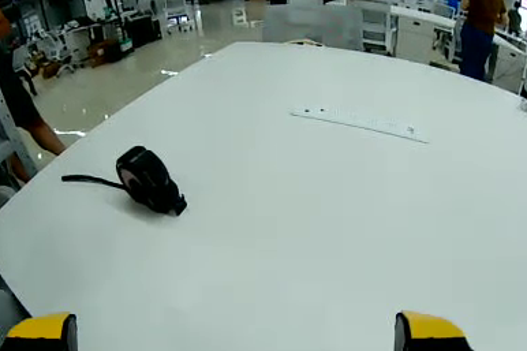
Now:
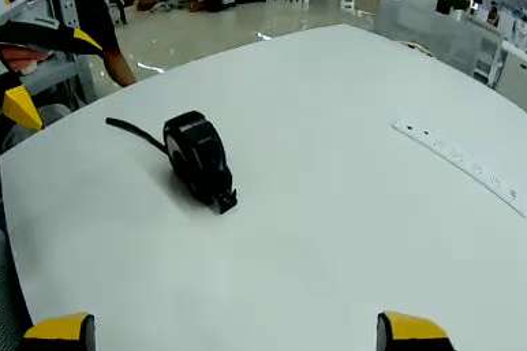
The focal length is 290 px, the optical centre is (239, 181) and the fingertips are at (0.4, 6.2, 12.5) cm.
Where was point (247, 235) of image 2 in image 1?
[206, 232]
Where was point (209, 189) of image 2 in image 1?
[164, 200]
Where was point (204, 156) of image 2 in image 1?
[153, 176]
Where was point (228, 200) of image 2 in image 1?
[180, 203]
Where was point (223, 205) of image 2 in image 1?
[177, 209]
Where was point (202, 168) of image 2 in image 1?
[155, 186]
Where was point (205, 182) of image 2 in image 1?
[159, 195]
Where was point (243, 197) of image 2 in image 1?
[191, 201]
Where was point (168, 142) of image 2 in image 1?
[123, 175]
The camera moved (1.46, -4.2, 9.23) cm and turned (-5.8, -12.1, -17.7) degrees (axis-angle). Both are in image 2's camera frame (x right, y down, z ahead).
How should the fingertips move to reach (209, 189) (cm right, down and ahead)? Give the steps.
Match in image 1: (164, 200)
Lens distortion: small
Without the rotation = (164, 200) rotated by (5.8, 12.1, 17.7) degrees = (228, 157)
Disparity in y = 157 - 189 = -32 px
Pixels from centre = 157 - 181 = -24 px
Depth = (focal length * move down - pixels from centre * move ahead) / disparity = (290 * (-4.2) - (-24) * 9.23) / (-32) = (-1218 - (-221.52)) / (-32) = -996.48 / (-32) = 31.1 cm
Right of the camera = (x - centre x) * depth / focal length = (209 - 239) * 31.1 / 290 = -3.2 cm
Down from the camera = (y - centre y) * depth / focal length = (189 - 181) * 31.1 / 290 = 0.9 cm
From the fingertips = (right, down, depth) - fingertips = (-3.2, 0.9, 31.1) - (0.4, 6.2, 12.5) = (-3.6, -5.3, 18.6) cm
If I closed now, would that point be between the fingertips? no
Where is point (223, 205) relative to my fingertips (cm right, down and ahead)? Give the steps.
Match in image 1: (177, 209)
Lens distortion: small
Without the rotation = (177, 209) rotated by (5.8, 12.1, 17.7) degrees = (237, 169)
Disparity in y = 169 - 205 = -36 px
Pixels from centre = 169 - 181 = -12 px
Depth = (focal length * move down - pixels from centre * move ahead) / disparity = (290 * (-4.2) - (-12) * 9.23) / (-36) = (-1218 - (-110.76)) / (-36) = -1107.24 / (-36) = 30.8 cm
Right of the camera = (x - centre x) * depth / focal length = (223 - 239) * 30.8 / 290 = -1.7 cm
Down from the camera = (y - centre y) * depth / focal length = (205 - 181) * 30.8 / 290 = 2.5 cm
From the fingertips = (right, down, depth) - fingertips = (-1.7, 2.5, 30.8) - (0.4, 6.2, 12.5) = (-2.1, -3.7, 18.3) cm
If I closed now, would that point be between the fingertips? no
